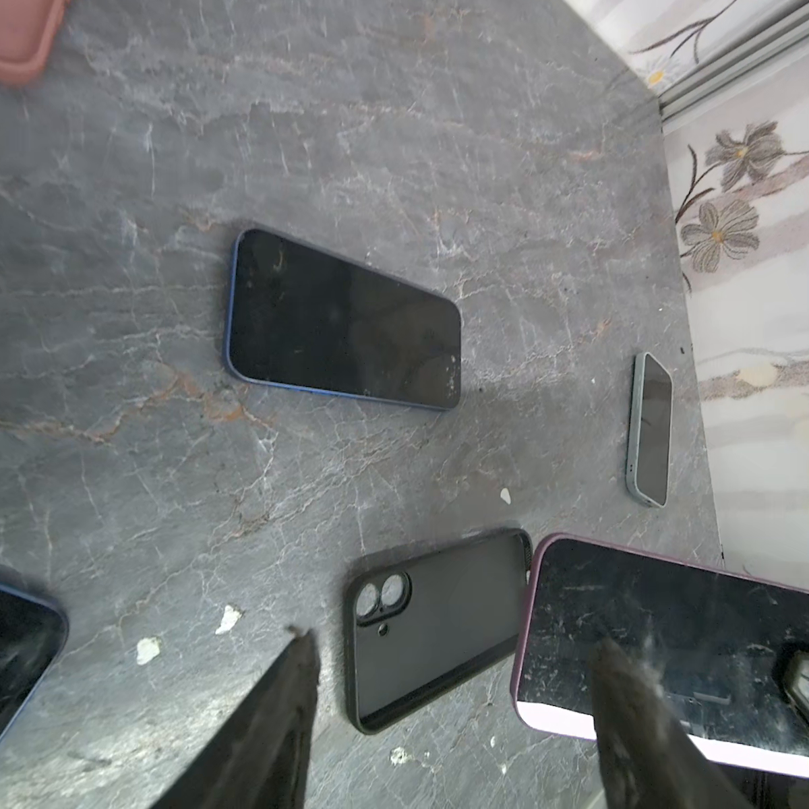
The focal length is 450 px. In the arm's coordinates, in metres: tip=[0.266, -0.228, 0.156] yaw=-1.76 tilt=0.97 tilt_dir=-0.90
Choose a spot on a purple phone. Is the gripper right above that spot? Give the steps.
Purple phone: pixel (674, 615)
Spot straight below the gripper: (217, 579)
Error right in the picture ≈ 0.137 m
Error up in the picture ≈ -0.013 m
Picture right, in the arm's axes = (cos(yaw), sin(yaw)) = (cos(-1.76), sin(-1.76)) = (-0.188, -0.982)
Picture up, in the arm's axes = (-sin(yaw), cos(yaw)) = (0.982, -0.188)
Move = error right × picture right + error up × picture up = 0.137 × (-0.188, -0.982) + (-0.013) × (0.982, -0.188) = (-0.039, -0.132) m
Target = tip + move = (0.266, -0.228) + (-0.039, -0.132) = (0.227, -0.360) m
Distance to move = √((-0.039)² + (-0.132)²) = 0.138 m
Lined up (within 0.02 m)? 0.138 ≥ 0.02, so no
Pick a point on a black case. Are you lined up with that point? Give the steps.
Black case: pixel (438, 625)
Spot straight below the gripper: (217, 579)
Error right in the picture ≈ 0.126 m
Error up in the picture ≈ -0.037 m
Picture right, in the arm's axes = (cos(yaw), sin(yaw)) = (cos(-1.76), sin(-1.76)) = (-0.188, -0.982)
Picture up, in the arm's axes = (-sin(yaw), cos(yaw)) = (0.982, -0.188)
Move = error right × picture right + error up × picture up = 0.126 × (-0.188, -0.982) + (-0.037) × (0.982, -0.188) = (-0.060, -0.117) m
Target = tip + move = (0.266, -0.228) + (-0.060, -0.117) = (0.206, -0.345) m
Distance to move = √((-0.060)² + (-0.117)²) = 0.131 m
Lined up (within 0.02 m)? 0.131 ≥ 0.02, so no
